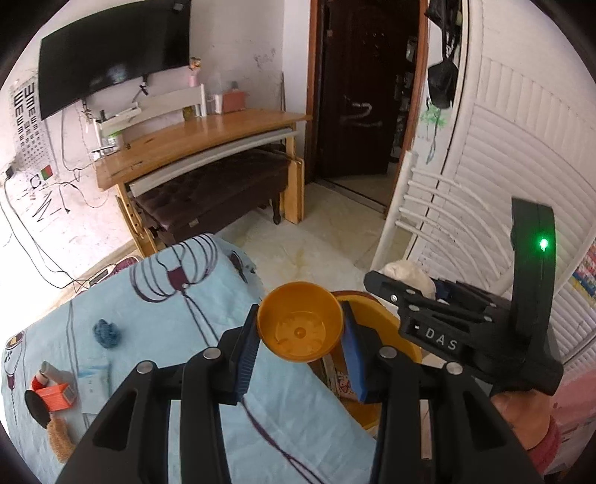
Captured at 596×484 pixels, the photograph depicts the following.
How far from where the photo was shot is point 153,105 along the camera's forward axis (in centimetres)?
93.7

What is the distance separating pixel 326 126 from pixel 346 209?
76.3 centimetres

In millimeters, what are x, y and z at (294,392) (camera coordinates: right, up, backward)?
(-5, -130, -188)

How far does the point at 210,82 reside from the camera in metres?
1.13

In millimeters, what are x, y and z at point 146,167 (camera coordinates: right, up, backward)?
(-560, 320, -661)

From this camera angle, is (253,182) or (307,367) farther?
(253,182)

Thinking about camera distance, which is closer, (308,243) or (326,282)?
(326,282)

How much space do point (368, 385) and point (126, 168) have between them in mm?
946

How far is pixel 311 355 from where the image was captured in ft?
0.34

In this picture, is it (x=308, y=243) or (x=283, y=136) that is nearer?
(x=283, y=136)

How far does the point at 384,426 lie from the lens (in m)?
0.05

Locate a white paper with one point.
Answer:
(91, 387)

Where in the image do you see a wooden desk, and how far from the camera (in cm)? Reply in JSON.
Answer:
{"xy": [209, 138], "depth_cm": 84.8}

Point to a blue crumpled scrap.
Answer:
(107,332)

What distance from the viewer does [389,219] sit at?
1.760 ft

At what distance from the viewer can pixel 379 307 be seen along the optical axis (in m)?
0.39

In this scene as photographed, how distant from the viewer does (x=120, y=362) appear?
183 mm

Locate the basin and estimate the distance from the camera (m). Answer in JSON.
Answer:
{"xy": [376, 320], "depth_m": 0.390}

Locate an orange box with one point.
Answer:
(56, 397)

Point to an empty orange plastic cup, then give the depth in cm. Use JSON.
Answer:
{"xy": [301, 330], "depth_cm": 11.5}

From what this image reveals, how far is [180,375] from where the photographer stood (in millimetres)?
69

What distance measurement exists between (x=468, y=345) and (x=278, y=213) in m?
1.50

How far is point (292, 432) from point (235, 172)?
1.17 metres
